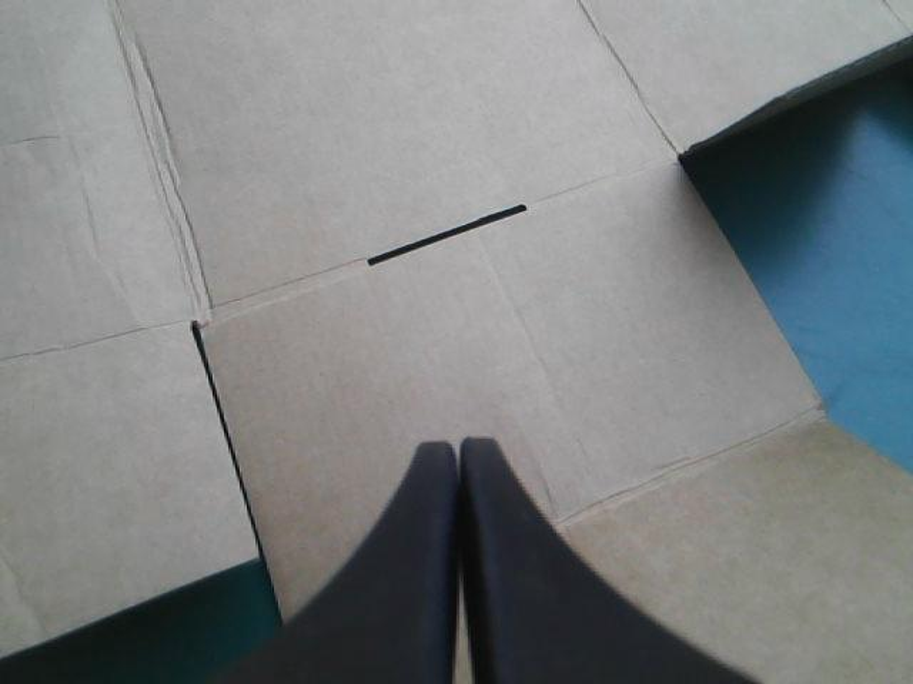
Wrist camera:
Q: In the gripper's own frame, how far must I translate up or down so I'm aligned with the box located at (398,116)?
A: 4.6 cm up
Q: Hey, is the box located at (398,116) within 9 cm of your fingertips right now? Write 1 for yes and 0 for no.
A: 0
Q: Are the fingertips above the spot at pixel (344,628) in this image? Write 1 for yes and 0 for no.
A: 1
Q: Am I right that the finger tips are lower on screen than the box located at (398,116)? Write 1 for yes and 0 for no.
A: 1
